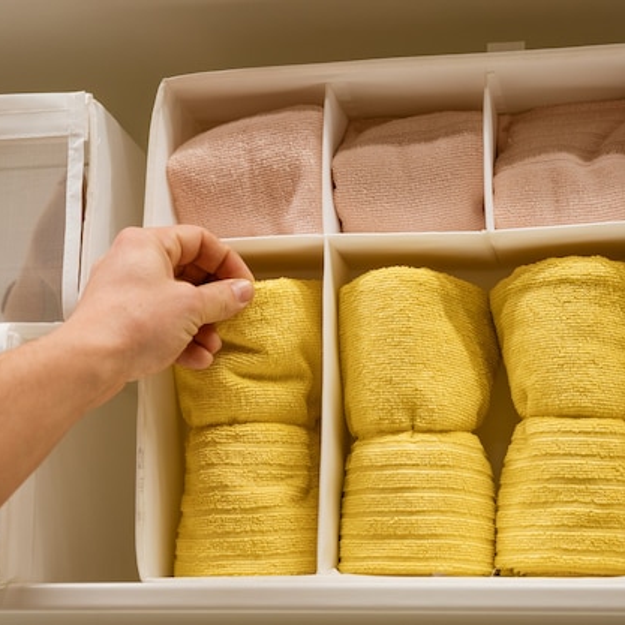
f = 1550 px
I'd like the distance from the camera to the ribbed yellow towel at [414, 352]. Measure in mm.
Around 1047 mm.
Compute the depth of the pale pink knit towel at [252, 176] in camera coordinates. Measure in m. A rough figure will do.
It's about 1.11 m away.
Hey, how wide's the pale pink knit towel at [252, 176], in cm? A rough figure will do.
That'd be about 11 cm.
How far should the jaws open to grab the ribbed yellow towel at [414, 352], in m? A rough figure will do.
I'd put it at 0.11 m.
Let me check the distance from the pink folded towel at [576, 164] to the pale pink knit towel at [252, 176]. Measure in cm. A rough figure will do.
23 cm or so.
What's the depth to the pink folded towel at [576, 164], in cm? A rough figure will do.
The depth is 110 cm.
